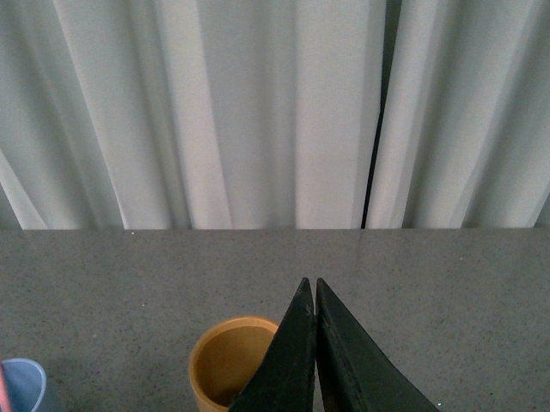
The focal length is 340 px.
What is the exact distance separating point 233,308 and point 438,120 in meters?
0.431

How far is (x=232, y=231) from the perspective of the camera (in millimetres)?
622

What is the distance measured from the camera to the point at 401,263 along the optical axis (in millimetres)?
542

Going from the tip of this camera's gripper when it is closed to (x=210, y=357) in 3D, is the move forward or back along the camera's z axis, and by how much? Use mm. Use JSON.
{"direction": "forward", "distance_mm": 172}

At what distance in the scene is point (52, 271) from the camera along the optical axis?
537 mm

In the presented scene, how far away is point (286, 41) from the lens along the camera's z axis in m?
0.479

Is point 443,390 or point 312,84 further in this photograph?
point 312,84

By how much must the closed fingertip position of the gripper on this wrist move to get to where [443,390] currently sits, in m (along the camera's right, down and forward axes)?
(0.172, 0.171, 0.261)

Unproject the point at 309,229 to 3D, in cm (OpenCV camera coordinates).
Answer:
(6.2, 3.5, 62.3)

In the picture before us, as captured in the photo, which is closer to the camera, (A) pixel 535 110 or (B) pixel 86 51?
(B) pixel 86 51

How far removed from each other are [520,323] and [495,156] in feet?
0.947

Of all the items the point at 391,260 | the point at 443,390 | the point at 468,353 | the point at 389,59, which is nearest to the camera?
the point at 443,390

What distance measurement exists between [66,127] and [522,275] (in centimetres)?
76.8

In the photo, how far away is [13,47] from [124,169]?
0.215 meters

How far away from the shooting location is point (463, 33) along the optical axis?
1.546 feet

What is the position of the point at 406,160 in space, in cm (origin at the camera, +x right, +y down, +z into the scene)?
(21.2, -8.1, 55.0)

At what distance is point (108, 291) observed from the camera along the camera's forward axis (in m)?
0.497

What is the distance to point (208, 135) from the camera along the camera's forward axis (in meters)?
0.518

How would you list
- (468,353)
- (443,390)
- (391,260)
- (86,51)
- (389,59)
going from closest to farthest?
(443,390), (468,353), (86,51), (389,59), (391,260)

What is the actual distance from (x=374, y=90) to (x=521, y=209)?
35.5 centimetres

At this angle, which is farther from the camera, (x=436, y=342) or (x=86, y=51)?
(x=86, y=51)

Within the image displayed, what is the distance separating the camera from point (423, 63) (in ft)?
1.524

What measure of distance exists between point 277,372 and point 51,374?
440 millimetres

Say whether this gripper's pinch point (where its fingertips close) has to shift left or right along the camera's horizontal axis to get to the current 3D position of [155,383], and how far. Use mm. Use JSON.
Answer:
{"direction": "left", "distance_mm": 139}

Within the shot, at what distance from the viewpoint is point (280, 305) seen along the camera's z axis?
469mm

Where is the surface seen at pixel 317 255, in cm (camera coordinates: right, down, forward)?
(6.9, 7.4, 56.0)

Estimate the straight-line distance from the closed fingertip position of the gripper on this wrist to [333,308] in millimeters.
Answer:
18
